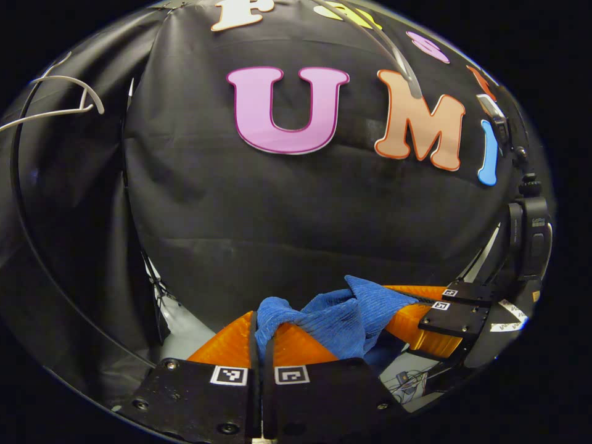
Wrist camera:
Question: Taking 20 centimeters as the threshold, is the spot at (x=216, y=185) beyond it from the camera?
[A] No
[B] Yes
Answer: [B]

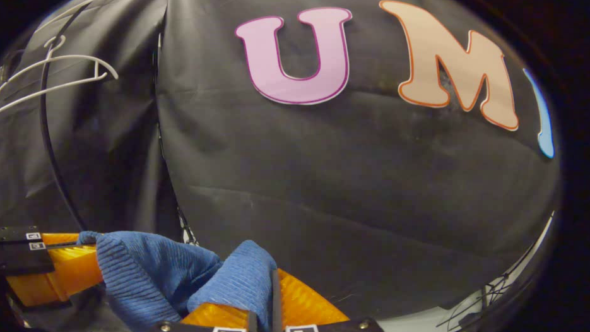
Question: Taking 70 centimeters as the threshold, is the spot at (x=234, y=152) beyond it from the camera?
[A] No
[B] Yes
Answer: [A]

